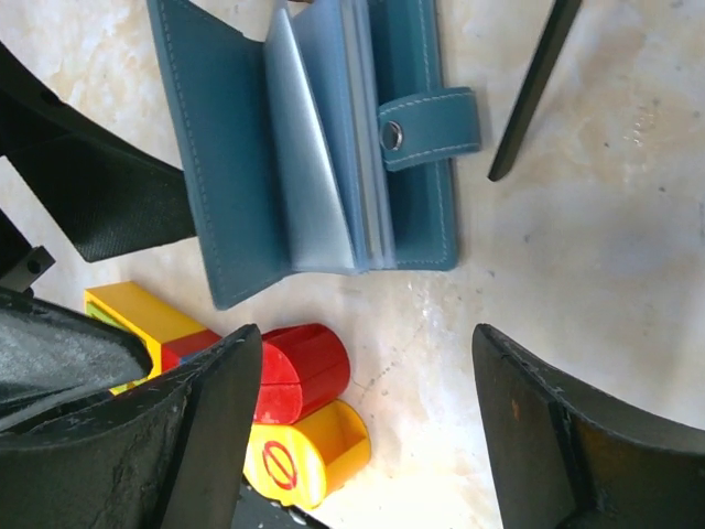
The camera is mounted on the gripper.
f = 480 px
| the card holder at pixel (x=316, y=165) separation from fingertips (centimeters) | 6.3 |
